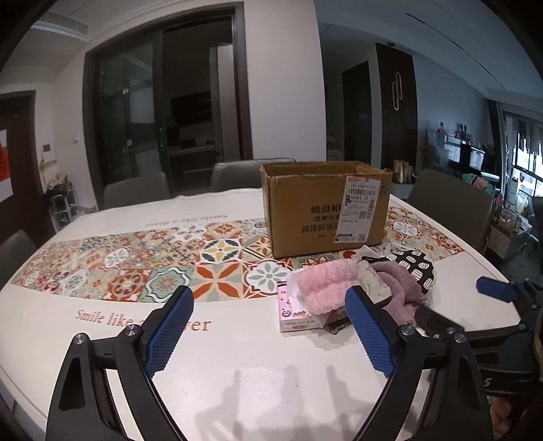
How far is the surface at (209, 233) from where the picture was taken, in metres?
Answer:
It's about 0.496 m away.
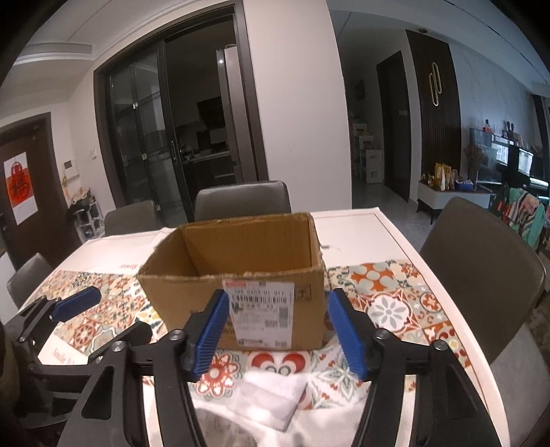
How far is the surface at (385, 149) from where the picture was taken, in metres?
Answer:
It's about 2.955 m away.
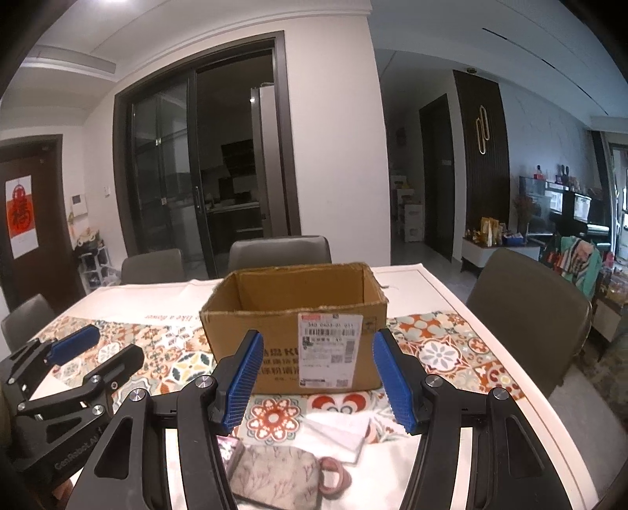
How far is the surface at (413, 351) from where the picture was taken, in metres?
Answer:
It's about 0.390 m away.
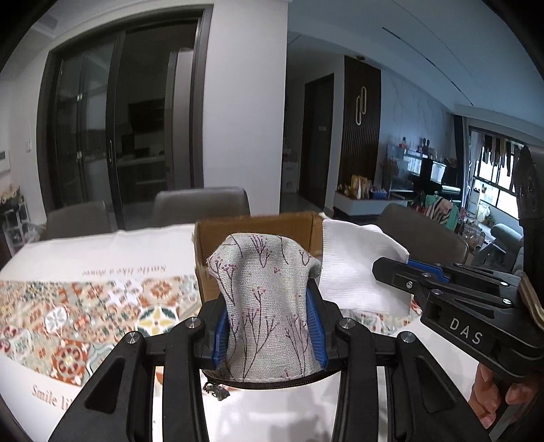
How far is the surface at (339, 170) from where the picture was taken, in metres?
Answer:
It's about 2.553 m away.
